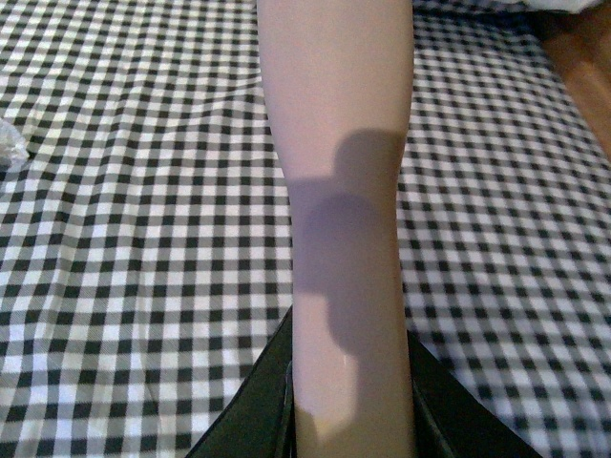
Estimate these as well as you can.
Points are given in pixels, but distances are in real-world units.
**Question:** Say how far the point at (493,73) is from the point at (216,188).
**Answer:** Approximately 36.9 centimetres

**Question:** Camera-to-point at (148,287) range?
**Answer:** Approximately 28.1 centimetres

**Question:** Which one is closer to the lens, the point at (94,384) or the point at (493,73), in this image?
**Answer:** The point at (94,384)

**Question:** What is the distance between the camera and the point at (0,236)?
**Answer:** Approximately 28.7 centimetres

**Question:** Next: the point at (24,98) or the point at (458,307), which is closer to the camera?
**Answer:** The point at (458,307)

**Question:** Has the point at (216,188) got more than 55 centimetres of space between it and the camera? (Y/N)
**Answer:** N

**Question:** In three-dimensional space, how far apart are the point at (148,287) and the point at (458,307)?
**Answer:** Approximately 24.1 centimetres

**Question:** Estimate the distance that separates the point at (24,98) and the point at (0,236).
**Answer:** Approximately 15.2 centimetres

